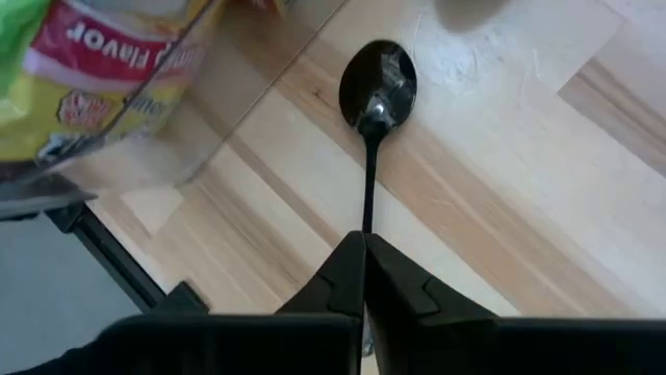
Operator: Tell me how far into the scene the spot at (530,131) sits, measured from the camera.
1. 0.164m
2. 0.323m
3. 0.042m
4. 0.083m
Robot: 1.
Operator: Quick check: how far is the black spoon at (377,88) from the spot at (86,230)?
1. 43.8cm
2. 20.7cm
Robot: 2.
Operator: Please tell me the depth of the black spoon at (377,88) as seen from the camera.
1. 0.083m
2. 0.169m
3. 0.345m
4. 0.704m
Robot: 2.
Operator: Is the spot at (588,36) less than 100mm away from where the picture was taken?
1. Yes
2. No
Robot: 2.
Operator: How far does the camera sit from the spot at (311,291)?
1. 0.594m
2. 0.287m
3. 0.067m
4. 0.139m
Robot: 3.
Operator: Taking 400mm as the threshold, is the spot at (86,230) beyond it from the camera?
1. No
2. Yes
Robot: 1.
